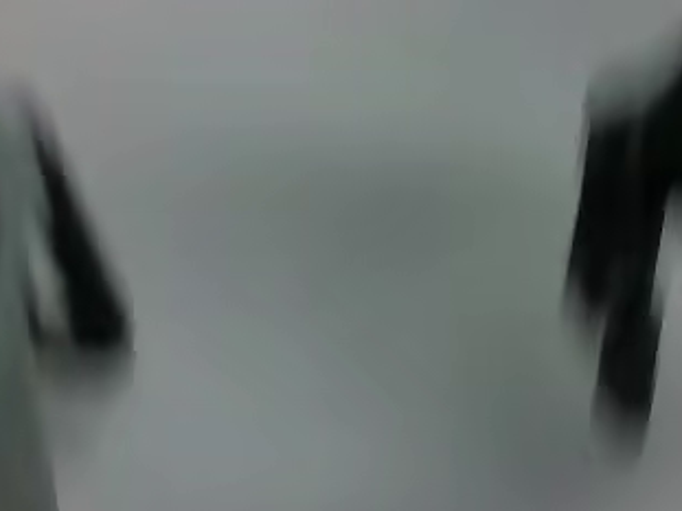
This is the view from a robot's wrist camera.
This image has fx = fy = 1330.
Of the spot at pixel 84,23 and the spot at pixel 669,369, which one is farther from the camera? spot at pixel 84,23
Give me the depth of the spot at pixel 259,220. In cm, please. 58.3
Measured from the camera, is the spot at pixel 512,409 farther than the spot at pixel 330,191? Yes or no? no
